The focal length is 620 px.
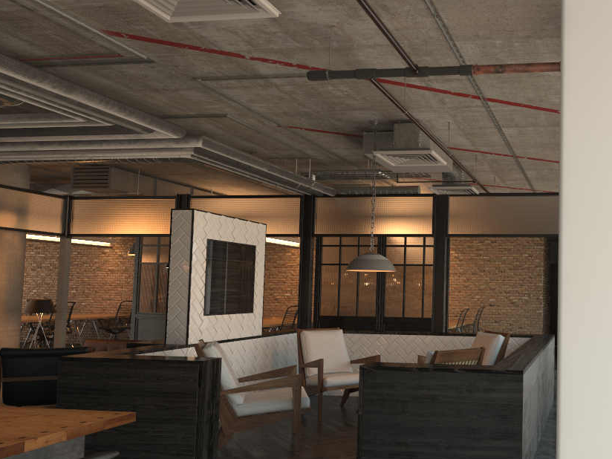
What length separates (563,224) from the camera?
771mm

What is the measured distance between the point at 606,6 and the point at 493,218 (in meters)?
7.75

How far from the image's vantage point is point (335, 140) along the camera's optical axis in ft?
24.6

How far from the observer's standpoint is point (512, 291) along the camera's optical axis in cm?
1255

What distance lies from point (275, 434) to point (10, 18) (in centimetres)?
383

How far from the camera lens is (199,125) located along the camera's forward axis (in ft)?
24.3

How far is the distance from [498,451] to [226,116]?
439 centimetres

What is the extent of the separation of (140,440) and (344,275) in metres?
5.47

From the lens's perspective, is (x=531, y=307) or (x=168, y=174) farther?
(x=531, y=307)

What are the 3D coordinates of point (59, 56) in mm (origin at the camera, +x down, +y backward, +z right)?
(-1297, -5546, -1758)

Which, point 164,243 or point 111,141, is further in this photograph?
point 164,243

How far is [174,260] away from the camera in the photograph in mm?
6569

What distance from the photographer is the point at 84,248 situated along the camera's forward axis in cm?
1713

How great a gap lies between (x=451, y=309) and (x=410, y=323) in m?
3.73

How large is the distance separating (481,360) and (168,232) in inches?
256

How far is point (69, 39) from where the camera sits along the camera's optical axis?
5.17 metres

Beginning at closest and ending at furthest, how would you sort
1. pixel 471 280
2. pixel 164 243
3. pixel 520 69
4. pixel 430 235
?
pixel 520 69, pixel 430 235, pixel 164 243, pixel 471 280

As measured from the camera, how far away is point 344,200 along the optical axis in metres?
9.20

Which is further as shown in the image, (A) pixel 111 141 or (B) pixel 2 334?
(B) pixel 2 334

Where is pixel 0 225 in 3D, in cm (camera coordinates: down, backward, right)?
(-3, -1015, -393)

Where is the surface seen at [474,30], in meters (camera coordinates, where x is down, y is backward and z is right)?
(-1.33, -4.05, 1.08)

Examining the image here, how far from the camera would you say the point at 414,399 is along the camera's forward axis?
4.24 meters

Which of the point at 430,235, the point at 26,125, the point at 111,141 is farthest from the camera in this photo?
the point at 430,235
